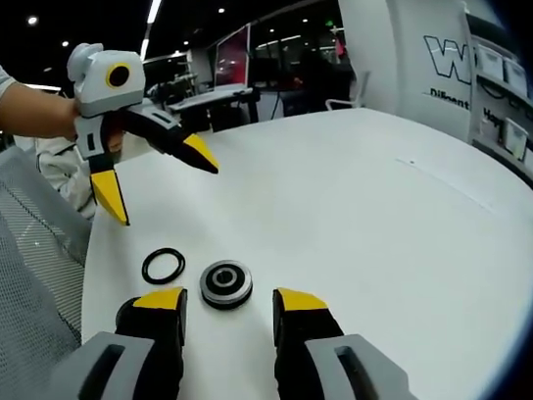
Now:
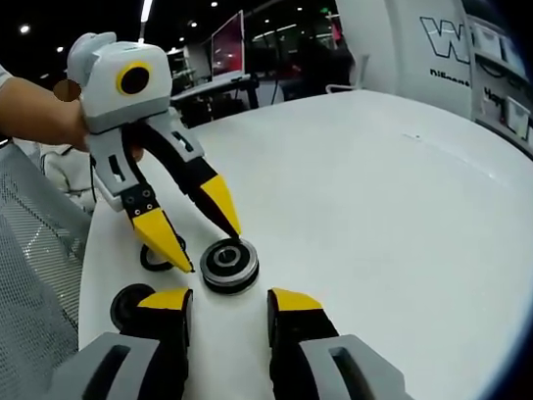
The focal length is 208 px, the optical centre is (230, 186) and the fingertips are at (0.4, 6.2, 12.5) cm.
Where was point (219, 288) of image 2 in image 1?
[217, 305]
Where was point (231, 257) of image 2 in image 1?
[228, 278]
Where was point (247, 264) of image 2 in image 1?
[242, 285]
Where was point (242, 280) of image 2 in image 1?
[237, 299]
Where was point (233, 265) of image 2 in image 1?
[230, 285]
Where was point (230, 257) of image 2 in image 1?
[227, 278]
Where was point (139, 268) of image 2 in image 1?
[141, 280]
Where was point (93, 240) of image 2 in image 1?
[94, 248]
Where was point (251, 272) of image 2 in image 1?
[245, 292]
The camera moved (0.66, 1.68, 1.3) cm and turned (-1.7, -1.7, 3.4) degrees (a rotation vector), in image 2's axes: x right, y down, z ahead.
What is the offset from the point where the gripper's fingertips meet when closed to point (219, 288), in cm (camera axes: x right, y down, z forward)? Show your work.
Same point in image 1: (217, 305)
Lens distortion: large, but it mostly cancels out here
With the camera's turn undone = (217, 305) rotated by (1.7, 1.7, -3.4) degrees = (230, 297)
Disparity in x = 230 - 219 = 11 px
Pixels from centre = 230 - 230 = 0 px
Depth = (focal length · move right - pixels from centre · move ahead) / disparity = (208 · 0.66 - 0 · 1.3) / 11 = (137.28 - 0) / 11 = 137.28 / 11 = 12.5 cm
Right of the camera ≈ -0.7 cm
Down from the camera ≈ 6.8 cm
From the fingertips = (right, down, depth) - fingertips = (-0.7, 6.8, 12.5) - (0.4, 6.2, 12.5) = (-1.1, 0.6, 0.0) cm
Between the fingers? yes
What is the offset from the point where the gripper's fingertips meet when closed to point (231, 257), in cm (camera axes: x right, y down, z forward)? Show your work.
Same point in image 1: (228, 278)
Lens distortion: too large to triangulate
Depth ≈ 14.1 cm
Right of the camera ≈ 0.1 cm
Down from the camera ≈ 5.1 cm
From the fingertips = (right, down, depth) - fingertips = (0.1, 5.1, 14.1) - (0.4, 6.2, 12.5) = (-0.3, -1.1, 1.6) cm
Between the fingers? no
